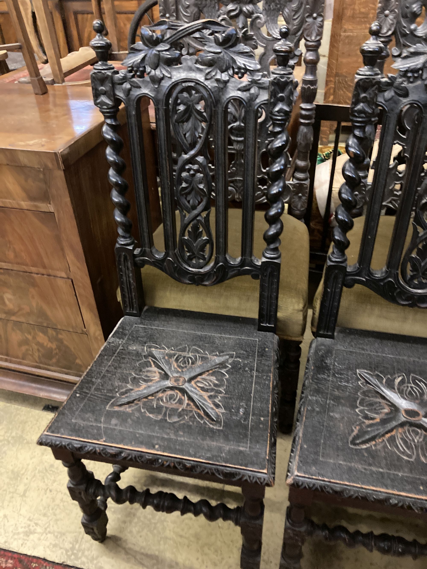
Operator: Calculate the distance from the spot at (x=369, y=425) to the slatted chair back at (x=195, y=154). Roughly is fine. Tell me briefly.
Robot: Around 0.7 metres, point to point.
Operator: camera to the slatted chair back at (x=195, y=154) distance pls
Roughly is fine. Tell me briefly.
Robot: Looks like 1.3 metres.
Operator: Estimate the distance from the camera to the spot at (x=279, y=11). Roughly is fine. Tell me briefly.
Robot: The depth is 1.6 metres.
Operator: camera to the spot at (x=168, y=311) distance pls
Roughly is fine. Tell me briefly.
Robot: 1.6 metres.
Operator: Report the point-to-point distance between the spot at (x=279, y=11) and the spot at (x=168, y=311). Roughly is fine. Tell me briefly.
Robot: Just about 0.9 metres.
Operator: What's the depth of the spot at (x=369, y=425) in this frame? Roughly is fine. Tell me briefly.
Robot: 1.2 metres from the camera.
